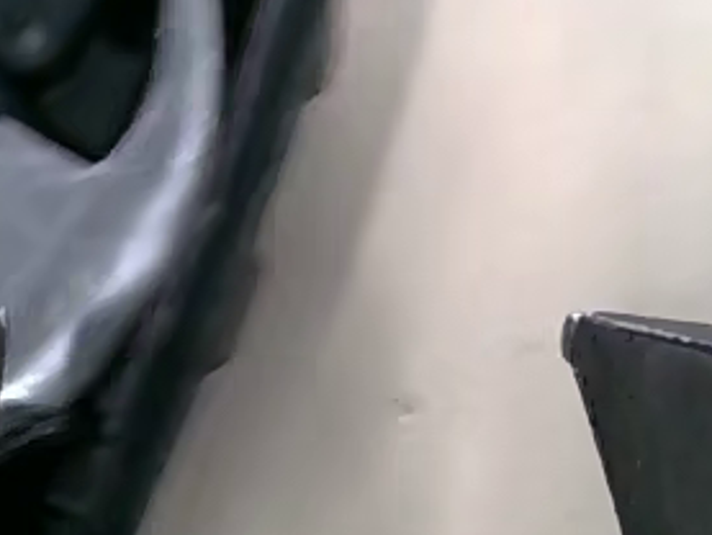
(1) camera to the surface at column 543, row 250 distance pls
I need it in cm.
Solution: 14.4 cm
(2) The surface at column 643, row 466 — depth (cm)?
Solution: 9.3 cm
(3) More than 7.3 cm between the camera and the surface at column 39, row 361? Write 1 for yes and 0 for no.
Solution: 1
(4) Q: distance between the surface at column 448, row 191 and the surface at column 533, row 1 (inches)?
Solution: 1.3 in
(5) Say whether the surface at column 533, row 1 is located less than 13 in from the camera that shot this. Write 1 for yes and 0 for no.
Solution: 1
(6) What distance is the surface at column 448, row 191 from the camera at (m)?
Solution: 0.147 m
